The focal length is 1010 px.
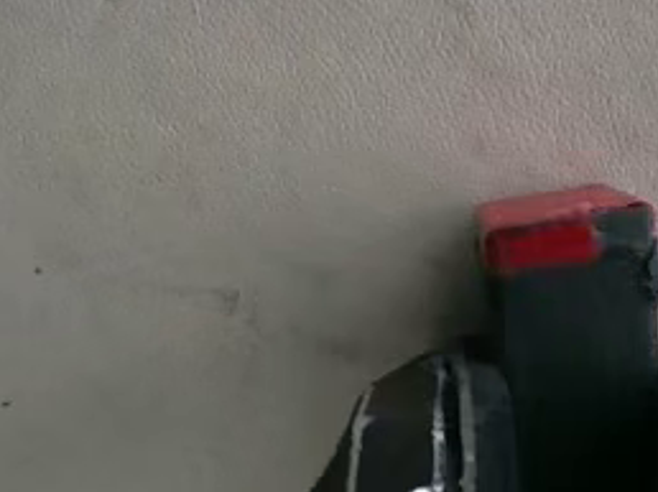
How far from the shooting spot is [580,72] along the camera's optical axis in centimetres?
9.9

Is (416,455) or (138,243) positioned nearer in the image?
(416,455)

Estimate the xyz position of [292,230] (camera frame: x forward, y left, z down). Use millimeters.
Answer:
(104, 4, -1)

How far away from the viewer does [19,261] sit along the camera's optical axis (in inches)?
4.17

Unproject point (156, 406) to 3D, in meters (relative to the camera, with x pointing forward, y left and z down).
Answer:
(0.109, 0.018, 0.017)

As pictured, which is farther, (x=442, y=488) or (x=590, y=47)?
(x=590, y=47)

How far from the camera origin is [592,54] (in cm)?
9.9

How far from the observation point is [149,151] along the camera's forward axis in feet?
0.337

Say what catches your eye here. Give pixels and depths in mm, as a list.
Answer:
- red marker (562, 240): 84 mm

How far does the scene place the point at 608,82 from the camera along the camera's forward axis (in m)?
0.100

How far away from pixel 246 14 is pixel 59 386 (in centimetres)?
4.4

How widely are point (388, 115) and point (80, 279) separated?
0.117 ft

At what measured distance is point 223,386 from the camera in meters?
0.108

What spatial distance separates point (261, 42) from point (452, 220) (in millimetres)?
26

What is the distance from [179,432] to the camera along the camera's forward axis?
0.359ft

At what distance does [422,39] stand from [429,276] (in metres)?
0.024

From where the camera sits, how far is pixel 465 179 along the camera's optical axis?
0.336ft
